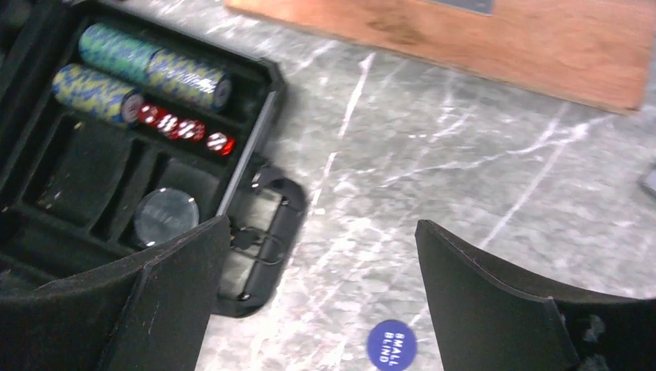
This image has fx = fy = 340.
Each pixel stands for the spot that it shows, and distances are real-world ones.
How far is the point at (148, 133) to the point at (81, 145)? ~7.5 centimeters.
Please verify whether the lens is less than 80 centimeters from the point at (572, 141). Yep.
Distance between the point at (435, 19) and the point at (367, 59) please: ~8.0 centimeters.
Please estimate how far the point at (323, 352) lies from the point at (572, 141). ~33.1 centimeters.
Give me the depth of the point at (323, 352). ~32.3 centimeters.
